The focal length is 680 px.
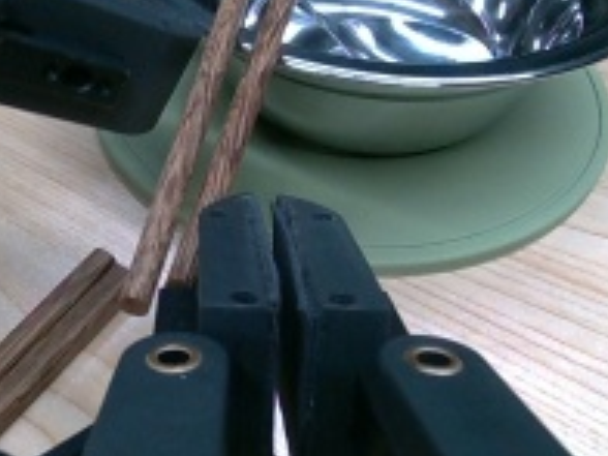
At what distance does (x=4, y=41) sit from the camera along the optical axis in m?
0.105

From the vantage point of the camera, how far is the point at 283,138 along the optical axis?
196mm

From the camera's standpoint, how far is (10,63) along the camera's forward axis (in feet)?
0.356

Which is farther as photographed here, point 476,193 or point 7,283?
point 476,193

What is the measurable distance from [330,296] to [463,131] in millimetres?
121

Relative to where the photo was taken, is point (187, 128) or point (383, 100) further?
point (383, 100)

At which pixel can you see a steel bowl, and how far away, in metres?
(423, 1), 0.227 metres

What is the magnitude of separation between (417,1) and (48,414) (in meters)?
0.171

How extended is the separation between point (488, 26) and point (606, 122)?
0.045 m

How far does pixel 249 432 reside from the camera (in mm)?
76

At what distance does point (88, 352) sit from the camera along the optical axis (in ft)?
0.490

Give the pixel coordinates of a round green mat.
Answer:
(485, 187)

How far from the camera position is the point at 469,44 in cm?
21.4

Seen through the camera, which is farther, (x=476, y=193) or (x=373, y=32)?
(x=373, y=32)

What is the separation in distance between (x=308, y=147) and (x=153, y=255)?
98 millimetres

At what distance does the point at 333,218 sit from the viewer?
0.095m

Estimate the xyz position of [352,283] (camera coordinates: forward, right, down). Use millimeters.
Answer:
(78, 5, 6)

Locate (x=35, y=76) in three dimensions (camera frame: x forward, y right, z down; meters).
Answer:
(0.113, -0.047, -0.027)

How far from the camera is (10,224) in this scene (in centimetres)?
17.2
